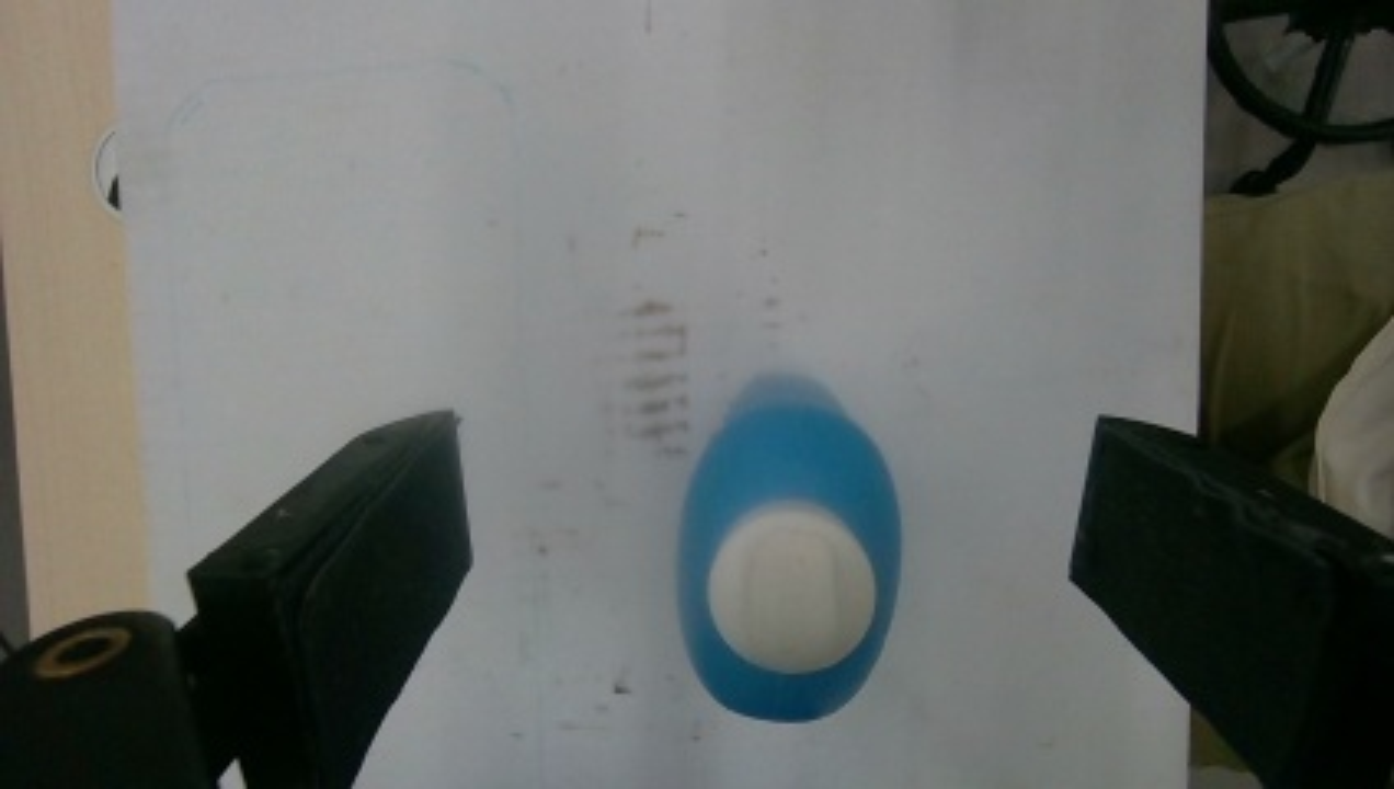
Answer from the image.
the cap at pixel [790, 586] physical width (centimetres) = 3.3
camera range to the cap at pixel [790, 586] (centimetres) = 13.1
